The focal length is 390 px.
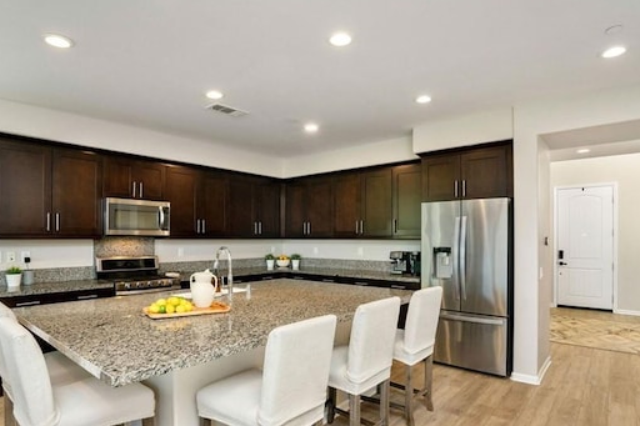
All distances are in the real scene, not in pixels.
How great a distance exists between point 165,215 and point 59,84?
180cm

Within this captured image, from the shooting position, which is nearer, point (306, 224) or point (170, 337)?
point (170, 337)

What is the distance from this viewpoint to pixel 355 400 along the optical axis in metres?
2.24

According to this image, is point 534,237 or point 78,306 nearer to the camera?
point 78,306

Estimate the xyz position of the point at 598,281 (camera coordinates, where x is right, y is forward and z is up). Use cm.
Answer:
(490, 703, -123)

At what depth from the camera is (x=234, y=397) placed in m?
1.78

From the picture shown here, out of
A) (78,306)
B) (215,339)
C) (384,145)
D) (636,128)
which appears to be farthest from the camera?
(384,145)

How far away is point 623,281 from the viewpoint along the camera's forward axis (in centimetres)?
681

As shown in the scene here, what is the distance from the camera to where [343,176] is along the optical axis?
5544mm

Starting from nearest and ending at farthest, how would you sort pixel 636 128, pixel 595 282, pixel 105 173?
pixel 636 128
pixel 105 173
pixel 595 282

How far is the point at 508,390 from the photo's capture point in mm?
3500

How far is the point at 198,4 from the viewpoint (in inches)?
84.2

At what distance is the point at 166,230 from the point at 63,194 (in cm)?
111

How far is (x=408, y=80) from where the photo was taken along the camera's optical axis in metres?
3.20

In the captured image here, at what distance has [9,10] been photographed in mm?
2164

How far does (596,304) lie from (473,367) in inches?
179

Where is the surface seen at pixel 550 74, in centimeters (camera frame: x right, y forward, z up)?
(174, 308, 104)

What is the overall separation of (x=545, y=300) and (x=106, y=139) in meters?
4.93

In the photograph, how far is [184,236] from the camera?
15.8 feet

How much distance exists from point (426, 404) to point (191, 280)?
2060mm

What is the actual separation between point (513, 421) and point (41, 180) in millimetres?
4582

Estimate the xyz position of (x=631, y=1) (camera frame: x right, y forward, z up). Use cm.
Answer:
(163, 217, 110)

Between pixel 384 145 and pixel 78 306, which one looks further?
pixel 384 145
